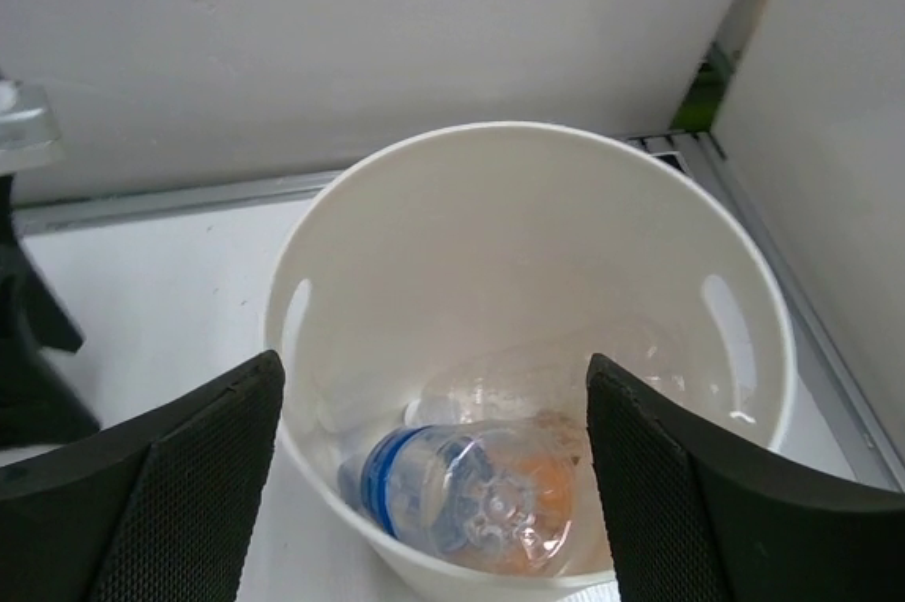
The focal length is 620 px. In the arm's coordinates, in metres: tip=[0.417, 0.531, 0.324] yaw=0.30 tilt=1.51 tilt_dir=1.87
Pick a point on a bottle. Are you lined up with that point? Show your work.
Bottle: pixel (478, 495)
Where the gripper would land if lowered vertically: (434, 594)
Offset right in the picture ≈ 0.024 m
Offset up in the picture ≈ 0.037 m
Picture right, in the arm's axes = (cos(yaw), sin(yaw)) = (cos(0.30), sin(0.30)) = (0.955, 0.296)
Picture up, in the arm's axes = (-sin(yaw), cos(yaw)) = (-0.296, 0.955)
Move = offset right × picture right + offset up × picture up = 0.024 × (0.955, 0.296) + 0.037 × (-0.296, 0.955) = (0.012, 0.042) m
Target = tip + move = (0.417, 0.531) + (0.012, 0.042) = (0.429, 0.573) m
Distance to move = √(0.012² + 0.042²) = 0.044 m
Lined up (within 0.02 m)? 0.044 ≥ 0.02, so no
